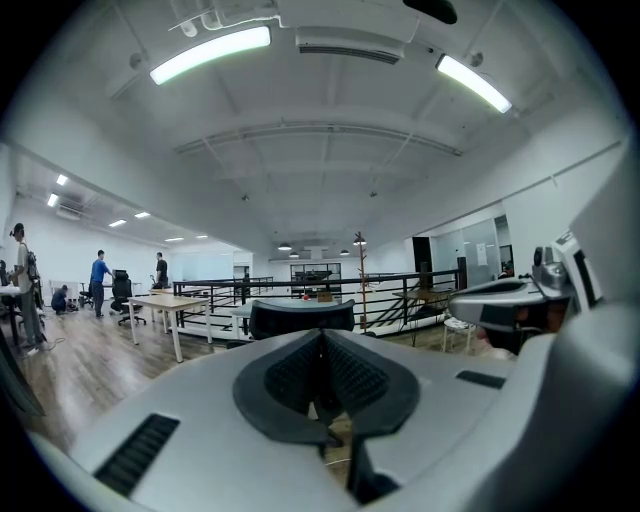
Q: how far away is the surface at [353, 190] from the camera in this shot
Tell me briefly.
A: 4.35 meters, roughly.
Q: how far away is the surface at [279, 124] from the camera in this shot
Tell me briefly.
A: 1.95 meters, roughly.
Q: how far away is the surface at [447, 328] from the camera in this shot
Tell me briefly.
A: 1.48 meters, roughly.
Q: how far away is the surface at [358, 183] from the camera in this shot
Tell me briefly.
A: 4.03 meters, roughly.
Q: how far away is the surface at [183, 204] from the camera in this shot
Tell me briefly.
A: 2.39 meters, roughly.
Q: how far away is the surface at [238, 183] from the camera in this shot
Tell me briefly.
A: 3.60 meters, roughly.
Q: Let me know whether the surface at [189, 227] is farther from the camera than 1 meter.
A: yes
